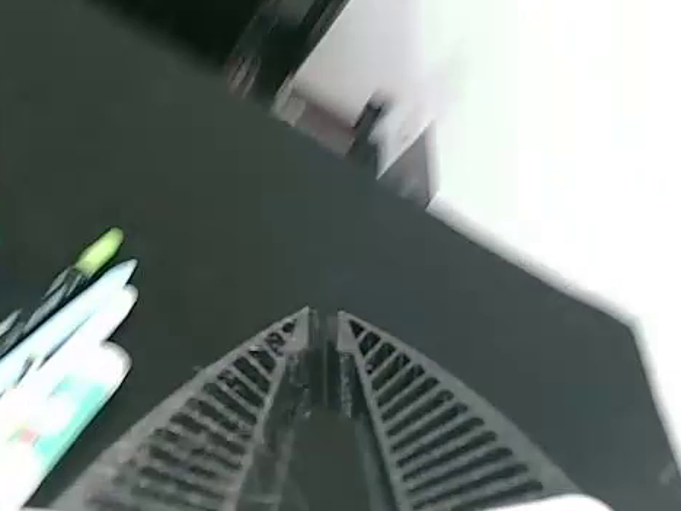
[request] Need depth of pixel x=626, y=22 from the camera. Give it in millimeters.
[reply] 830 millimeters
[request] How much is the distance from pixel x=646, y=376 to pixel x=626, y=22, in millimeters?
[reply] 489 millimeters
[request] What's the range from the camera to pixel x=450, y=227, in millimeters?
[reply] 557 millimeters
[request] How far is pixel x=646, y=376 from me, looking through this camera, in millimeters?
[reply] 584 millimeters
